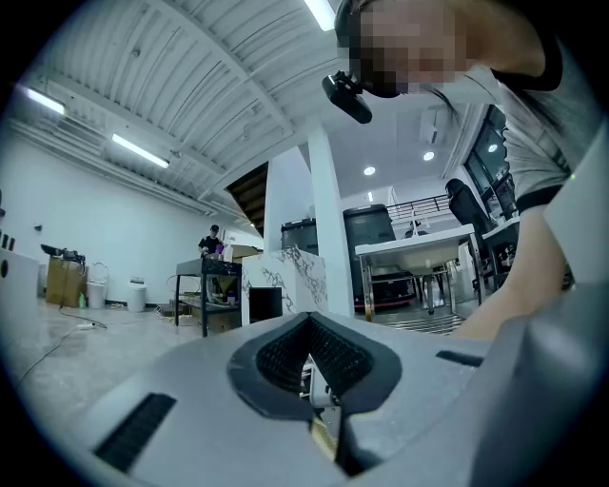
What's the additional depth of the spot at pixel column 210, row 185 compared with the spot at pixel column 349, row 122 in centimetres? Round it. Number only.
112
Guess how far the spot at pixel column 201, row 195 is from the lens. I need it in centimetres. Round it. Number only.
292
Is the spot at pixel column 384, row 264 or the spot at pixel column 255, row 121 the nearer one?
spot at pixel column 384, row 264
